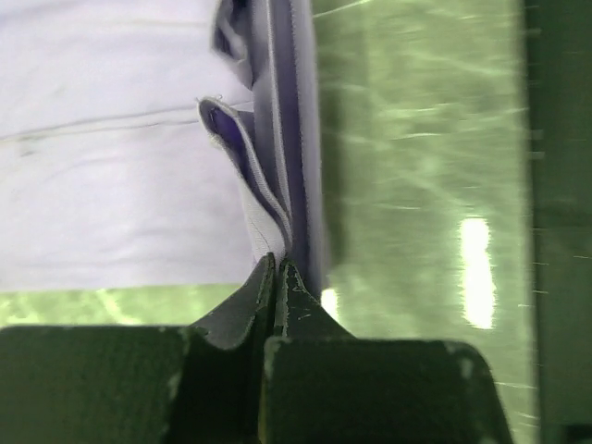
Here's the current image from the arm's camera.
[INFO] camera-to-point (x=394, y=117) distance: 20.9cm.
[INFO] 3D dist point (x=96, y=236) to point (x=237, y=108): 14.3cm.
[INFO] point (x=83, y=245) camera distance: 27.2cm.
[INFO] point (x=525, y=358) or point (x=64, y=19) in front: Point (x=525, y=358).
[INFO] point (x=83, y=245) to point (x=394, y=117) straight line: 23.9cm.
